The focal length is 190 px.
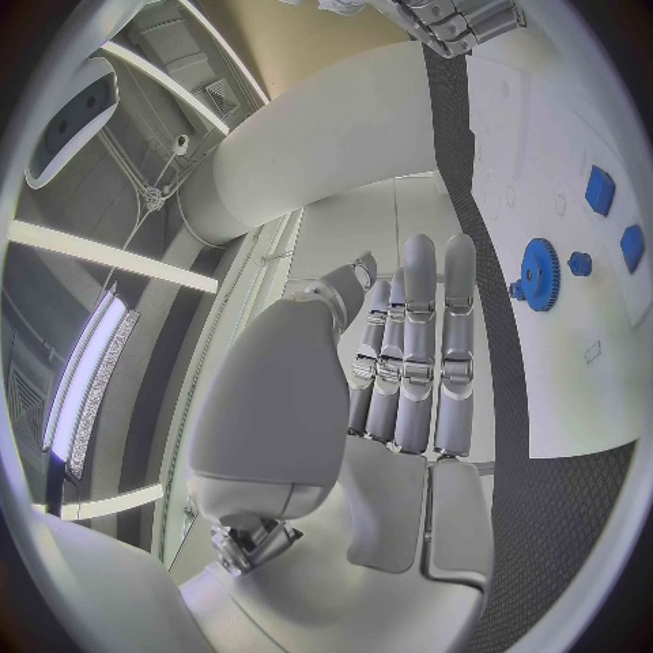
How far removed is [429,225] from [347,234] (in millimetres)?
667

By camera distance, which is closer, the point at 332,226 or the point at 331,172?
the point at 331,172

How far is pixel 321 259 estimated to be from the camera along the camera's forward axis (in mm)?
1529

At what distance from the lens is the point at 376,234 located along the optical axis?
1371mm

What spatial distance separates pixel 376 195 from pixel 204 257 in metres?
1.882

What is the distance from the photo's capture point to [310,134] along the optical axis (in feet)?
2.696

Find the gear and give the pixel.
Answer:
(540, 271)

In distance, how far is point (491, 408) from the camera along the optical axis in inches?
26.65

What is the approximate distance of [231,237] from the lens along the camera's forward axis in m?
1.665

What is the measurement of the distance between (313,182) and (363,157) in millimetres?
354

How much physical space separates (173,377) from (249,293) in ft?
3.601

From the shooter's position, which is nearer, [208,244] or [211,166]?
[211,166]

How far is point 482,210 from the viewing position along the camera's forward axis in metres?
0.235

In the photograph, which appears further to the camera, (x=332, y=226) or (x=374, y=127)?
(x=332, y=226)

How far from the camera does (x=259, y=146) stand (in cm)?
93.0

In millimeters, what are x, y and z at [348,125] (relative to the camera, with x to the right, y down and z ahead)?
(101, -840, 744)

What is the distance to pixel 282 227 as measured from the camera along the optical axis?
215.8 cm

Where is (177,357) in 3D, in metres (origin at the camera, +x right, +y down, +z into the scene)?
(-1.579, 0.243, 1.542)
